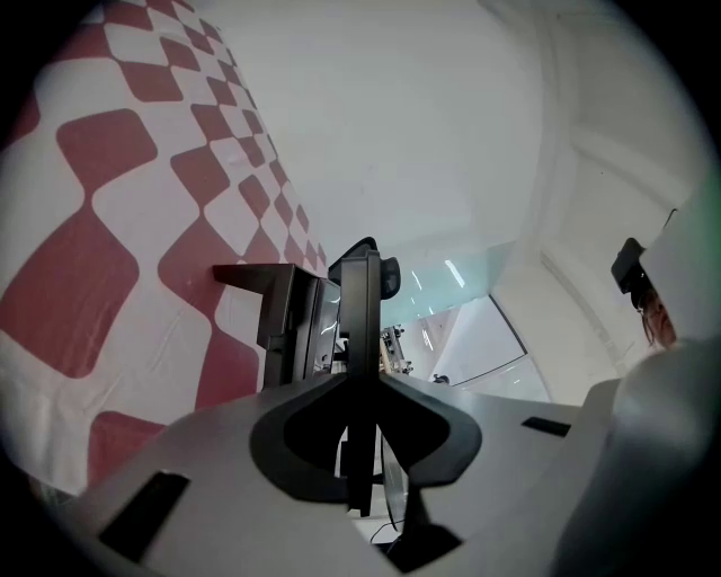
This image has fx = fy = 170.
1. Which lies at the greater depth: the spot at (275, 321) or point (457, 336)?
point (457, 336)
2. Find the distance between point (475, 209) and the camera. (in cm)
110.5 cm
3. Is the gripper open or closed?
The gripper appears to be closed or nearly closed.
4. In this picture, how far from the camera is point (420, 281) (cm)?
159.2 cm
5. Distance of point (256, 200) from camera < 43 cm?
yes
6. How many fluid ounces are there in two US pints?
There are 32 US fluid ounces in two US pints.
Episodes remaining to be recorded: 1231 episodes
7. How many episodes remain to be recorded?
There are 1231 episodes remaining to be recorded.
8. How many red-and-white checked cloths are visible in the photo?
One checked cloth.
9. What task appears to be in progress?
The gripper appears to be handling or approaching a black object beside a patterned cloth, although the exact task is not clear.
